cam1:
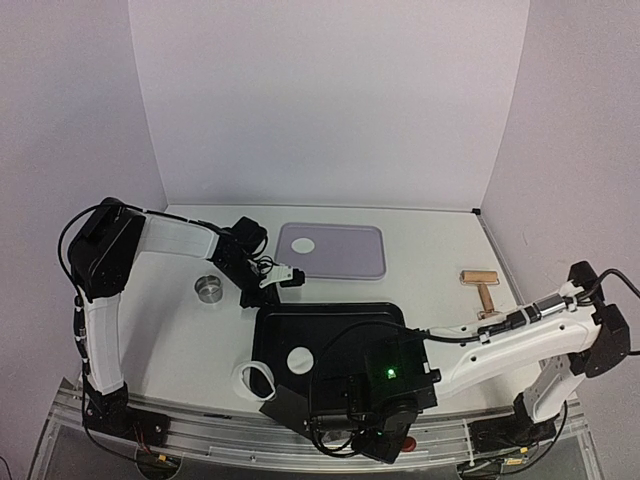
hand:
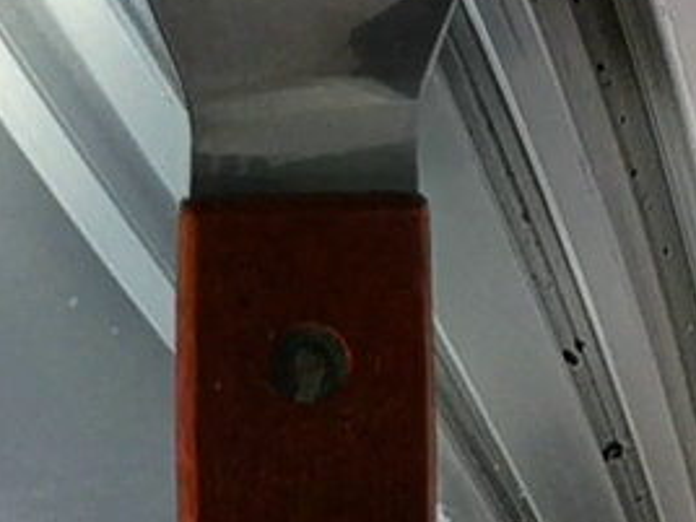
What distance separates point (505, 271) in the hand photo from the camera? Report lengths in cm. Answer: 17.3 centimeters
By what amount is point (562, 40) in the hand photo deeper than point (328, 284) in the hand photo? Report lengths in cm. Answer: 7.7 centimeters
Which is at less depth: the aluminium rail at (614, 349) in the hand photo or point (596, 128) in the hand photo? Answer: point (596, 128) in the hand photo
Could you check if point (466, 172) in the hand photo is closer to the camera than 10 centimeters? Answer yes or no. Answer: no
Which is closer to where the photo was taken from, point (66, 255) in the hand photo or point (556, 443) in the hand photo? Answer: point (66, 255) in the hand photo
